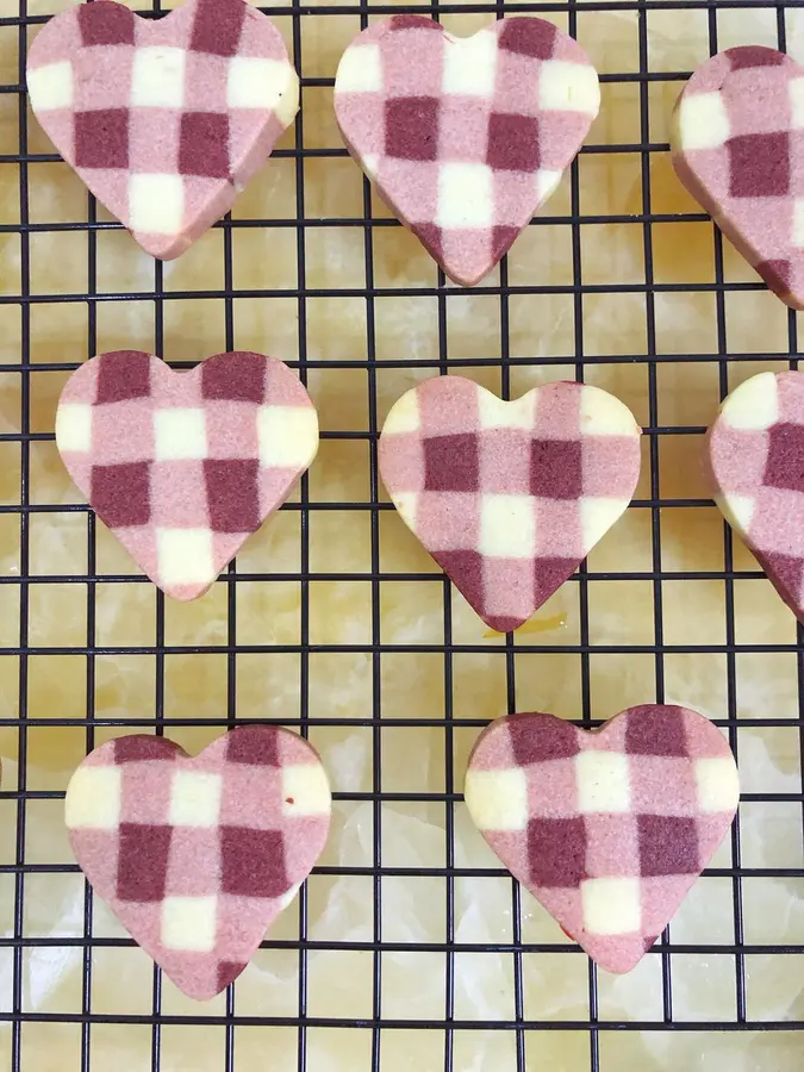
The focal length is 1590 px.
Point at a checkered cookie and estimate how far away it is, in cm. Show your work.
Position in the image: (604, 818)
Edges: (466, 780), (716, 847)
Apparent span = sqrt((716 - 466)**2 + (847 - 780)**2) = 259 px
Real span ~ 4.7 cm
Distance = focal length * real span / apparent span = 1590 * 4.7 / 259 = 28.9 cm
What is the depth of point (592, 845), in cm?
28.7
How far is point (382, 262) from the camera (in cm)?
32.1
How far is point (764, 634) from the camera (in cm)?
32.0
